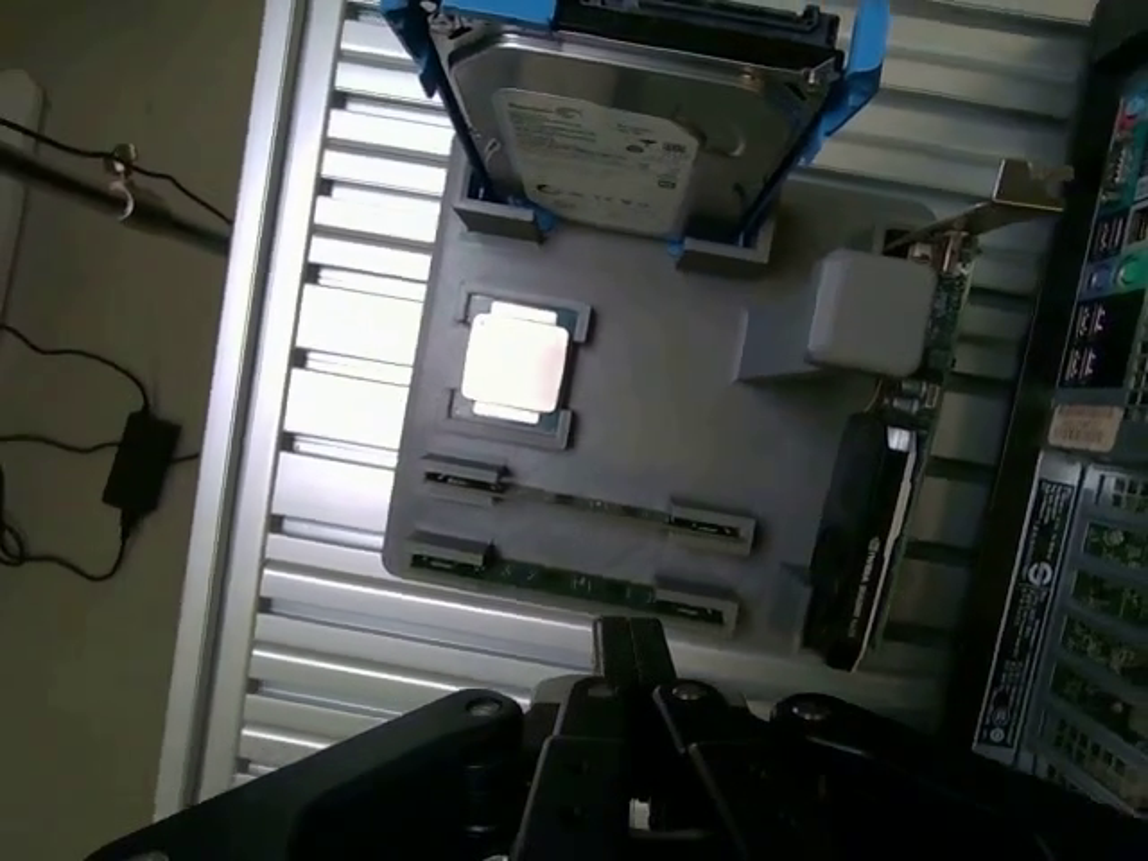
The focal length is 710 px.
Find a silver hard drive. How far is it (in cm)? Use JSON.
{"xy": [637, 133], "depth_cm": 20.4}
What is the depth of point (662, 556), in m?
0.317
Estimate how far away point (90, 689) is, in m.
1.247
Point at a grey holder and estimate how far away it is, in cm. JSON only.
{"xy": [630, 431], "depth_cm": 31.5}
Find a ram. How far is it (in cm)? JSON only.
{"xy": [547, 578], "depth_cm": 31.4}
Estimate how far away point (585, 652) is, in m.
0.330
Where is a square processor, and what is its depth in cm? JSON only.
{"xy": [513, 356], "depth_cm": 30.2}
